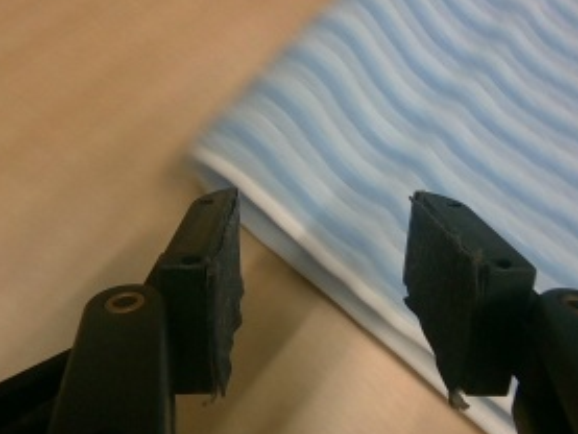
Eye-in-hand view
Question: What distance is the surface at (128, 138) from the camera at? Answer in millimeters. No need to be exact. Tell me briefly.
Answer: Maybe 158 mm.

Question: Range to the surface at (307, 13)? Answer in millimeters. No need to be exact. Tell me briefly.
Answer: The camera is 186 mm from the surface at (307, 13).

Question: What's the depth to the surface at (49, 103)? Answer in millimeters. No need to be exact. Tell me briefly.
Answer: Looks like 157 mm.

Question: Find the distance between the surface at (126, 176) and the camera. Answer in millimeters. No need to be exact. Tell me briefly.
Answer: Depth: 154 mm.

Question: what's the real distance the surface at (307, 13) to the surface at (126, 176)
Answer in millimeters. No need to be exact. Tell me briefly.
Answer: ~100 mm

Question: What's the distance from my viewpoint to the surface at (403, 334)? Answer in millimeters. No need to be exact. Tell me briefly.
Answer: Looks like 150 mm.

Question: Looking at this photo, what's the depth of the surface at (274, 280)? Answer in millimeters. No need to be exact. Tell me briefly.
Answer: Its depth is about 150 mm.

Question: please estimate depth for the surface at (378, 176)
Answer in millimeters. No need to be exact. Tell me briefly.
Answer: Around 168 mm.

